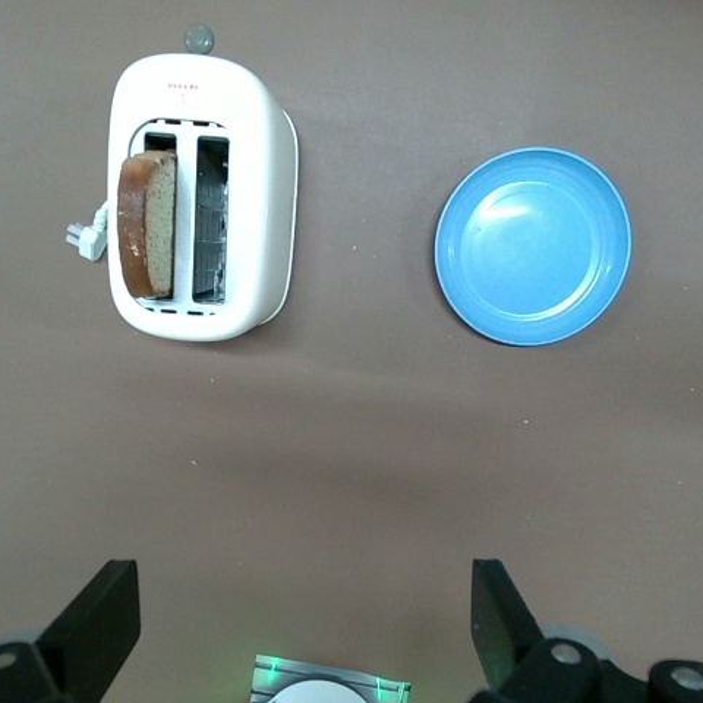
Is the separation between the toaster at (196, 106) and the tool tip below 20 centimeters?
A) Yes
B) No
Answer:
B
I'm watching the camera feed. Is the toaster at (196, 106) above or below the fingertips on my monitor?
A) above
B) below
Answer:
A
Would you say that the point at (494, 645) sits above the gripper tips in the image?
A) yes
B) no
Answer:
B
